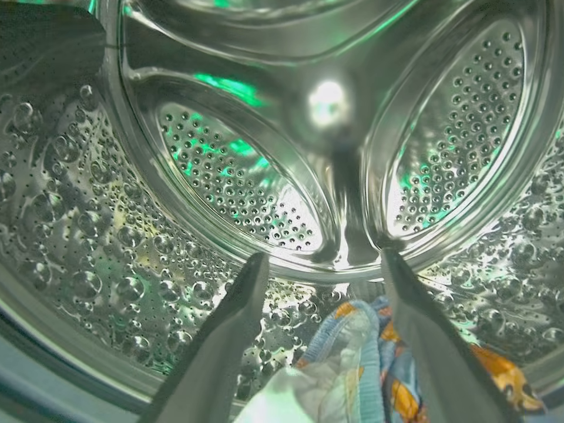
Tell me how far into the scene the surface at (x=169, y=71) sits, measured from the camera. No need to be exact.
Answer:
0.37 meters
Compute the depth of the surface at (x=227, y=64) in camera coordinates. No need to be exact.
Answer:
0.35 meters
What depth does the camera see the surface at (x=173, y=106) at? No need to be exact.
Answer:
0.40 meters
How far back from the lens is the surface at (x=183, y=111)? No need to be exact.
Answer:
0.40 meters
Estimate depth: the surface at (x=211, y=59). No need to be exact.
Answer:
0.36 meters
